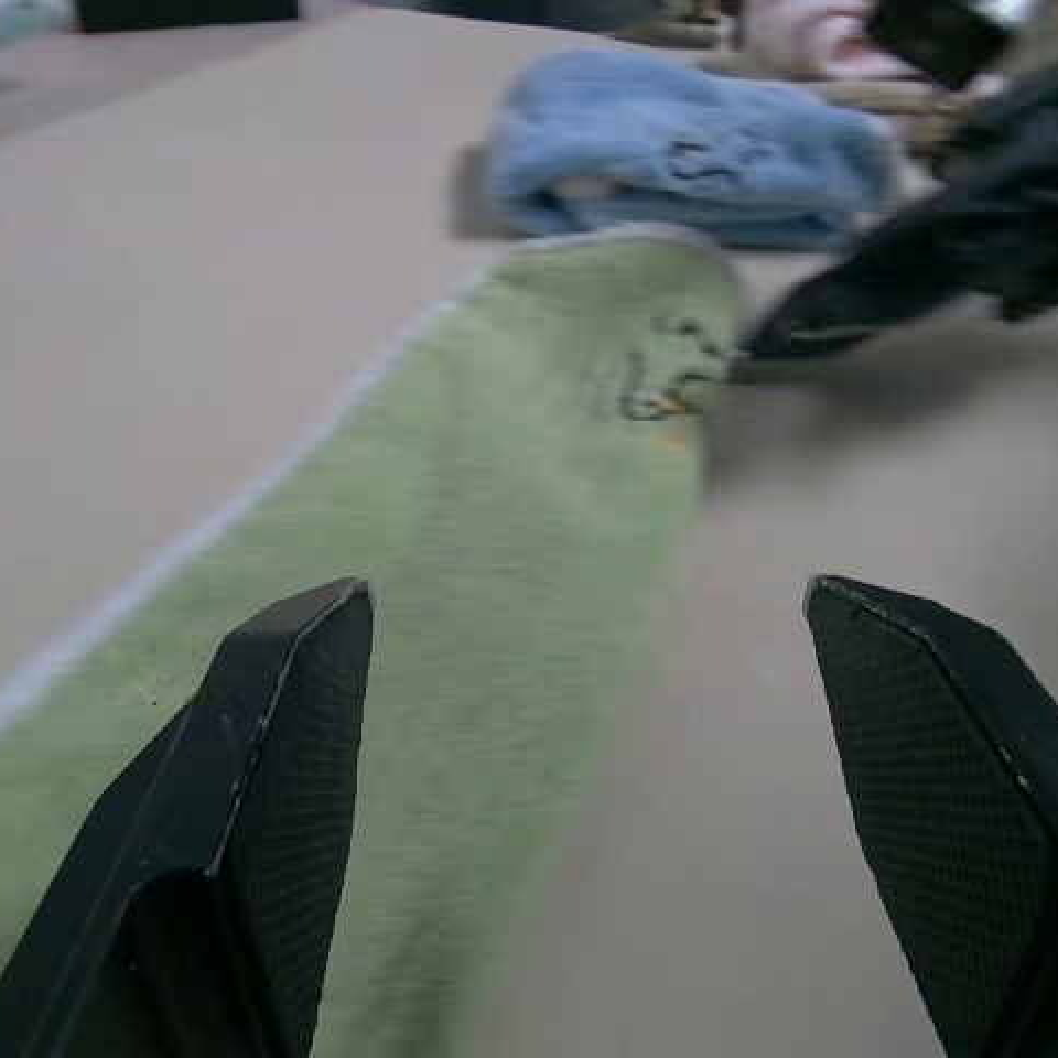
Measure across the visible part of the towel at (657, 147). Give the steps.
Physical size: about 16.9 cm
Endpoints: (494, 138), (895, 161)
Apparent size = sqrt((895 - 494)^2 + (161 - 138)^2) = 402 px
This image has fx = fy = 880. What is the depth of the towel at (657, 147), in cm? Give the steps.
Distance = focal length * physical size / apparent size = 880 * 16.9 / 402 = 37.0 cm
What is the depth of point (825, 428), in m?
0.26
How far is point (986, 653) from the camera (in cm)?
7.5
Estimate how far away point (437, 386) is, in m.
0.28
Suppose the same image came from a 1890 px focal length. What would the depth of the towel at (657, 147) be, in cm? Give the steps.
Distance = focal length * physical size / apparent size = 1890 * 16.9 / 402 = 79.5 cm
